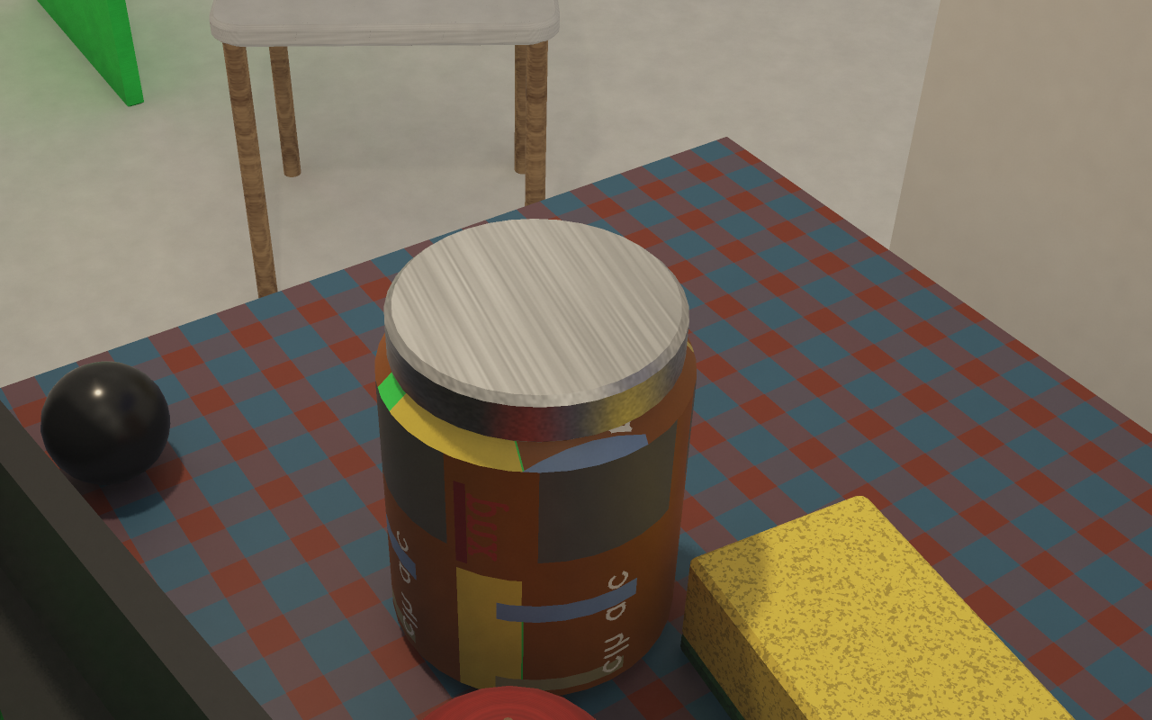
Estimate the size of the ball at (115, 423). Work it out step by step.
Physical size ≈ 3.9 cm
Endpoints: (40, 423), (169, 423)
Size in the image = 169 - 40 = 129 px
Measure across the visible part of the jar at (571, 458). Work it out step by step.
Physical size ≈ 8.0 cm
Endpoints: (380, 443), (685, 467)
Size in the image = √((685 - 380)² + (467 - 443)²) = 306 px
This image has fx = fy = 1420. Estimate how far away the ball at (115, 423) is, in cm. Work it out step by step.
Depth = focal length · physical size / size in the image = 1420 · 3.9 / 129 = 42.9 cm
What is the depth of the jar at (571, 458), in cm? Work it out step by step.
Depth = focal length · physical size / size in the image = 1420 · 8.0 / 306 = 37.1 cm
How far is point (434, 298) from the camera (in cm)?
36.1
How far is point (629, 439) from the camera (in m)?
0.349
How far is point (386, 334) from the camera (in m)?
0.356
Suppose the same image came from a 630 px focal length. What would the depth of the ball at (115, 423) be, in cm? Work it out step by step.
Depth = focal length · physical size / size in the image = 630 · 3.9 / 129 = 19.0 cm
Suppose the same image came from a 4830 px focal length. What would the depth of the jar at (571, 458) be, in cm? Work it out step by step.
Depth = focal length · physical size / size in the image = 4830 · 8.0 / 306 = 126.3 cm
